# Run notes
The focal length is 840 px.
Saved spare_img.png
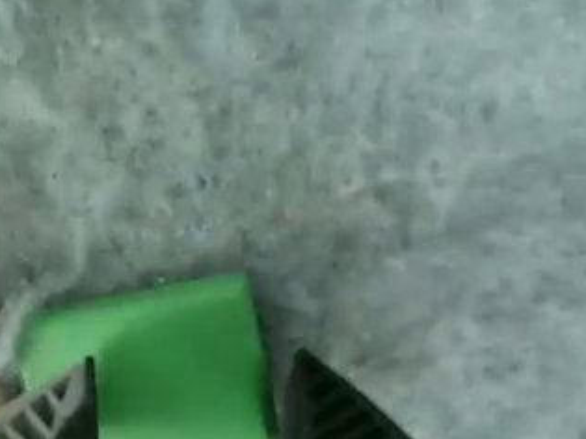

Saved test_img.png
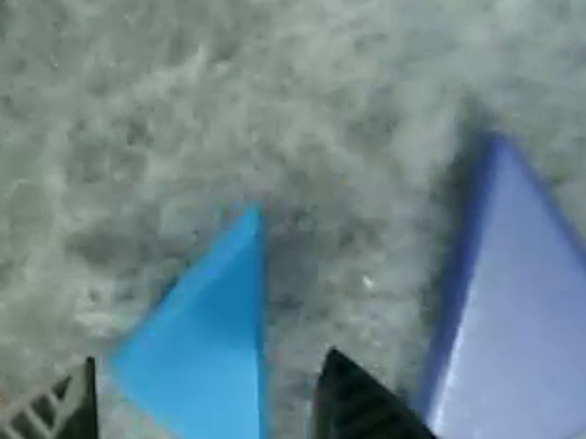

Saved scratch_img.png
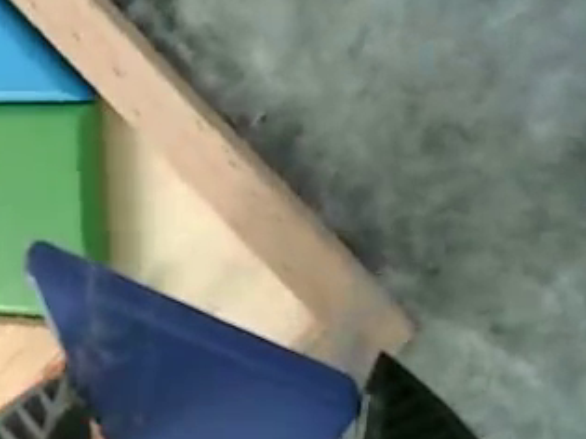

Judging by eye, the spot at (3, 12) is thirteen centimetres from the camera.
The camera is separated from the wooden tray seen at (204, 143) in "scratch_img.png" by thirteen centimetres.
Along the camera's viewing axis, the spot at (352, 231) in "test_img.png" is thirteen centimetres out.
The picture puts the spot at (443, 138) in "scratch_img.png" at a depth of thirteen centimetres.
